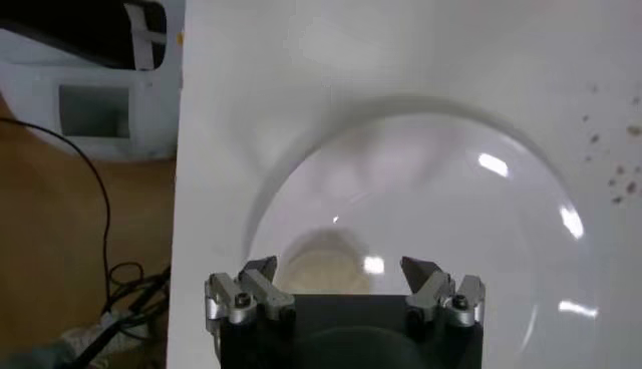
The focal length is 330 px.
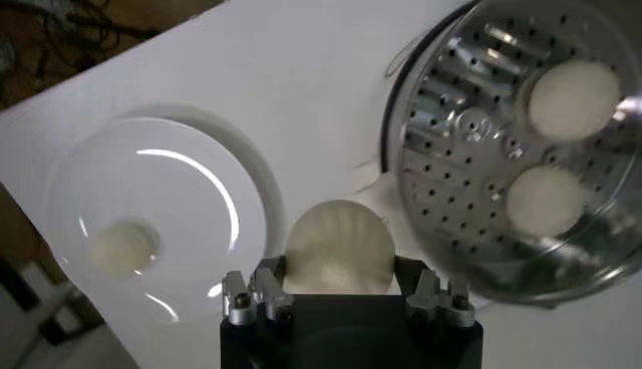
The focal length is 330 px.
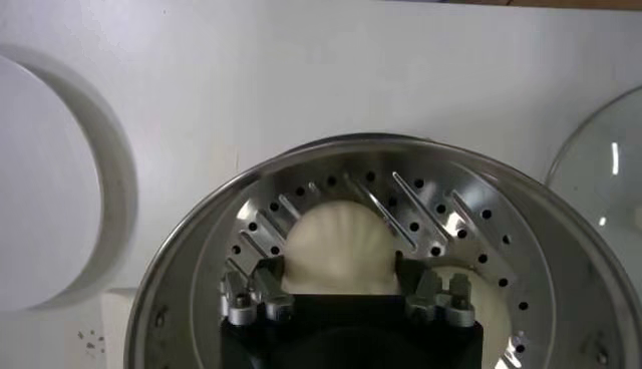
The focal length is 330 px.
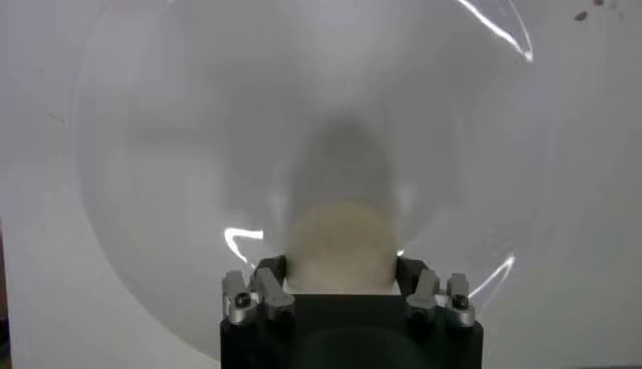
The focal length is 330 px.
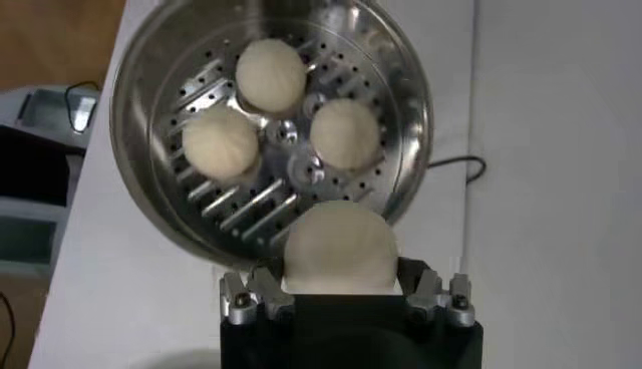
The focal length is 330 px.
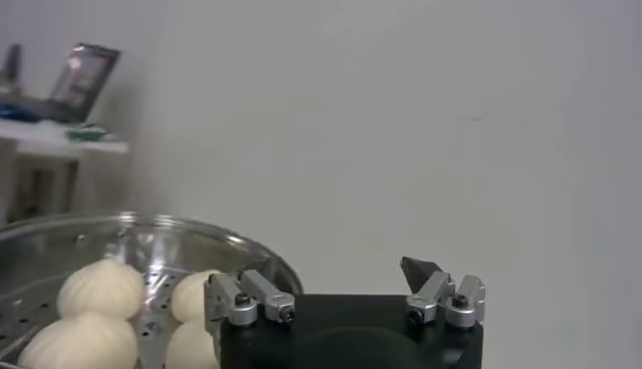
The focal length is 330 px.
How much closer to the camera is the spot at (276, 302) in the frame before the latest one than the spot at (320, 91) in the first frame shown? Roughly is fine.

16 cm.

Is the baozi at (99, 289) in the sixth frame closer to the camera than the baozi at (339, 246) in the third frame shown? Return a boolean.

False

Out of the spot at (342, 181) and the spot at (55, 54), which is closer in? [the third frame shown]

The spot at (342, 181).

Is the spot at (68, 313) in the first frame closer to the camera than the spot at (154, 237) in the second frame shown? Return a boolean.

False

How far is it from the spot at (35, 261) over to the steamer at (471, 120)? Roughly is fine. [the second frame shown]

169 cm.

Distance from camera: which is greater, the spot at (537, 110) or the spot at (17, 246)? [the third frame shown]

The spot at (17, 246).

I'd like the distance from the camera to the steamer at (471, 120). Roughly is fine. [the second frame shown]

34 cm.

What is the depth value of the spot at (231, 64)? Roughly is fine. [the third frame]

37 cm.

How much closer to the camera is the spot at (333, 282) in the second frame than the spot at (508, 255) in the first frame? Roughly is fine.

10 cm.

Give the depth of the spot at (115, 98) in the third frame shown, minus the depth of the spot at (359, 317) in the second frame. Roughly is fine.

23 cm.

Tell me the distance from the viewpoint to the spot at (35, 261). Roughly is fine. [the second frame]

132 cm.

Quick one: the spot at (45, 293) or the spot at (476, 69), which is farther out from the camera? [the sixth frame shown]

The spot at (476, 69).

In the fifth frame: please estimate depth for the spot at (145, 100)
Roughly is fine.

34 cm.

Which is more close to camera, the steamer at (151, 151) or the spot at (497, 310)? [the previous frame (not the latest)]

The steamer at (151, 151).

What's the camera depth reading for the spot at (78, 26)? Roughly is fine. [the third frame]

37 cm.

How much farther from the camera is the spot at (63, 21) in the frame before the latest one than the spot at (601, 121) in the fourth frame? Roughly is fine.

100 cm.

